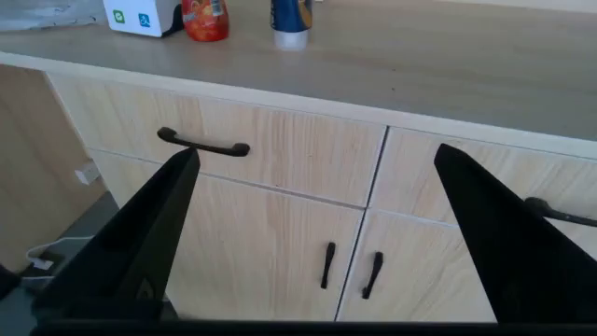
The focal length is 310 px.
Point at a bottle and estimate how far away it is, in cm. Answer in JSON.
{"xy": [206, 19], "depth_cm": 42.8}
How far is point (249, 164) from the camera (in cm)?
42.3
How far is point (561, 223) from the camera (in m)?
0.396
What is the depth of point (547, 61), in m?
0.437
